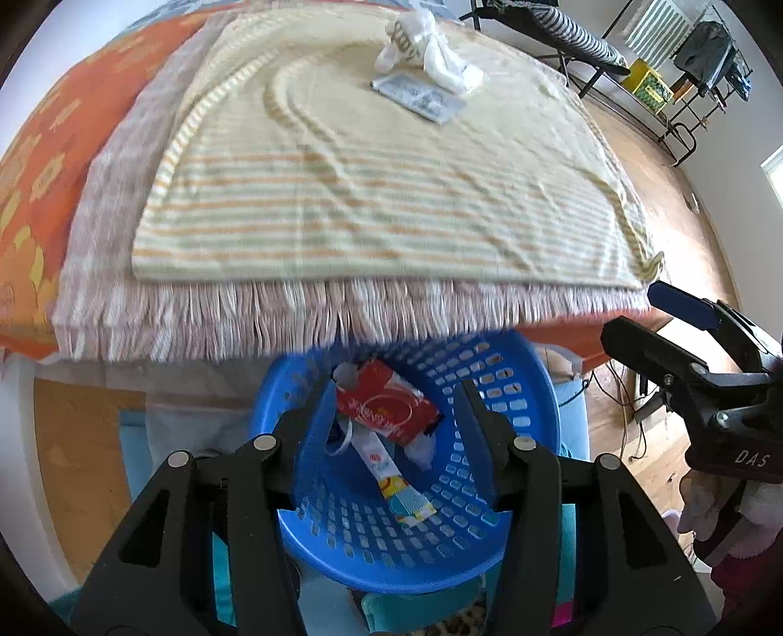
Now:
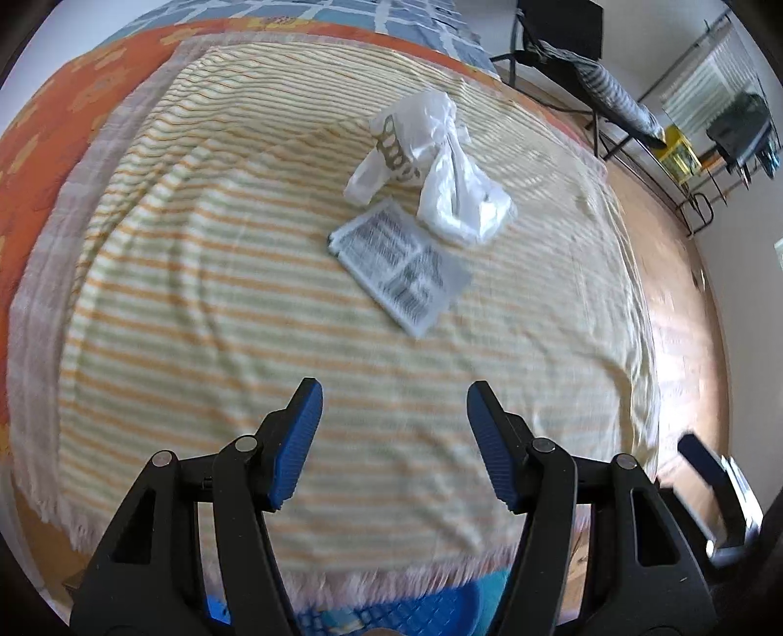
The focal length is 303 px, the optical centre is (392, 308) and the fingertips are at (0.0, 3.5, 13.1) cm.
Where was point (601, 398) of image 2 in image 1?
[594, 197]
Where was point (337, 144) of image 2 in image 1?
[360, 49]
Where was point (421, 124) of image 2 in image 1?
[417, 22]
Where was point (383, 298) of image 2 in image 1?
[413, 107]
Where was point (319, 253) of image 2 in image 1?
[366, 90]
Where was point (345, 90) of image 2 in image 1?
[355, 27]
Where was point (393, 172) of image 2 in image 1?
[403, 54]
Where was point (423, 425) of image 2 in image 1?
[458, 167]
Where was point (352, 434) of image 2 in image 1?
[409, 165]
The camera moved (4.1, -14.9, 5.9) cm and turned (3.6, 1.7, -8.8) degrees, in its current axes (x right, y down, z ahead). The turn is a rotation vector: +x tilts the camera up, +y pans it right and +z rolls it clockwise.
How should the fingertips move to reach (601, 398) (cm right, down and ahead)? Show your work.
Same point in image 1: (594, 197)
Lens distortion: too large to triangulate
Depth by eye ≈ 21.2 cm
Right of the camera ≈ 18.6 cm
Down from the camera ≈ 8.0 cm
Offset = (right, down, depth) - fingertips = (18.6, 8.0, 21.2) - (0.0, 3.5, 13.1) = (18.6, 4.5, 8.1) cm
Between the fingers? no
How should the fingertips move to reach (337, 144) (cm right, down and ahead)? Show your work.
Same point in image 1: (360, 49)
Lens distortion: too large to triangulate
Depth by eye ≈ 19.5 cm
Right of the camera ≈ -4.0 cm
Down from the camera ≈ -12.0 cm
Offset = (right, down, depth) - fingertips = (-4.0, -12.0, 19.5) - (0.0, 3.5, 13.1) = (-4.0, -15.5, 6.4) cm
Between the fingers? no
